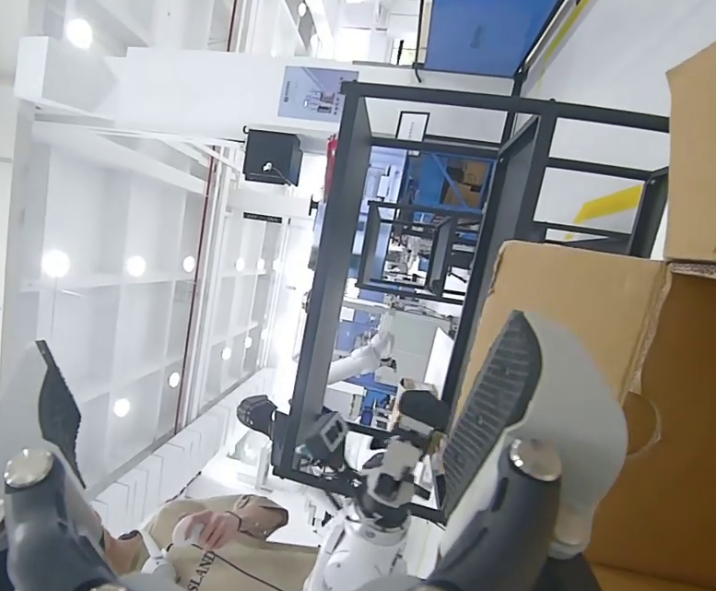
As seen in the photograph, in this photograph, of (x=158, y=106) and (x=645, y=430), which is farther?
(x=158, y=106)

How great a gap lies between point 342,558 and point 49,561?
54.2 cm

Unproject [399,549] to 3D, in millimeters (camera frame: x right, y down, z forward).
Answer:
(46, 299, 528)

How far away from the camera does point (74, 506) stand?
71 mm

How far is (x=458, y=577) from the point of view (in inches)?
2.52

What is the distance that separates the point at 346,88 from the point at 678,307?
656mm

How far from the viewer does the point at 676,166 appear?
29.7 cm

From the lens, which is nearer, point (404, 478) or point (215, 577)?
point (404, 478)

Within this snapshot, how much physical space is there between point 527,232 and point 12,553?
84.0cm

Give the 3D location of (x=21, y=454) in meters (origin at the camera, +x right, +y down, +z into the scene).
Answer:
(-0.060, 0.029, 0.071)

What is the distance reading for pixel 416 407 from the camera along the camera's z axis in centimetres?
55.4

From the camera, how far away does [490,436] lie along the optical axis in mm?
88

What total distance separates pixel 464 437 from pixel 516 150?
3.143 ft

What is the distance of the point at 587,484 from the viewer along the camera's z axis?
0.081 meters

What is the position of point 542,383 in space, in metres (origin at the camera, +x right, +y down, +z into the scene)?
(0.032, 0.016, 0.085)

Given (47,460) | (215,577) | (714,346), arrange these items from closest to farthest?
(47,460) < (714,346) < (215,577)

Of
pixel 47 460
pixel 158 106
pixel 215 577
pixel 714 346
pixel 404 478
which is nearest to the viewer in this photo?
pixel 47 460

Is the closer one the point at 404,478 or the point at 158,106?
the point at 404,478

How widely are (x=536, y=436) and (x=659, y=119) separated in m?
0.936

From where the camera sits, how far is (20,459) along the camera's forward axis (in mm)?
70

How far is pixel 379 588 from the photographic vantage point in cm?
6.3

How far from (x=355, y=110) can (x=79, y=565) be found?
0.868m

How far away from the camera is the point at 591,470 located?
0.081 metres
